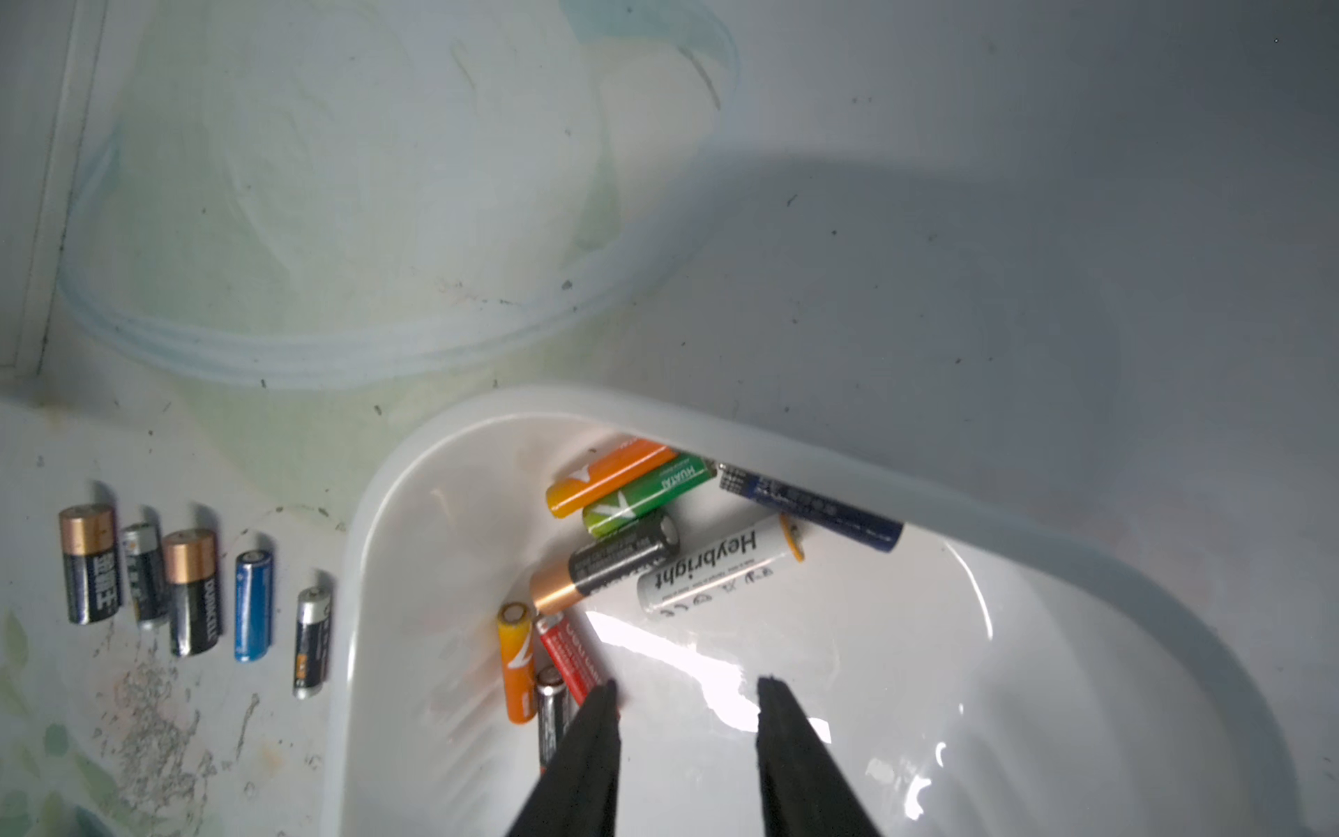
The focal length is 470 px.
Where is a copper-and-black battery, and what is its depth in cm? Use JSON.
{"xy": [192, 545], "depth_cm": 19.1}
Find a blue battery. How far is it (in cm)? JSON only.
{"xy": [769, 492], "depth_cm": 12.8}
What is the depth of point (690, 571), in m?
0.142
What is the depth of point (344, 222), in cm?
16.1
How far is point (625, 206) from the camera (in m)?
0.139
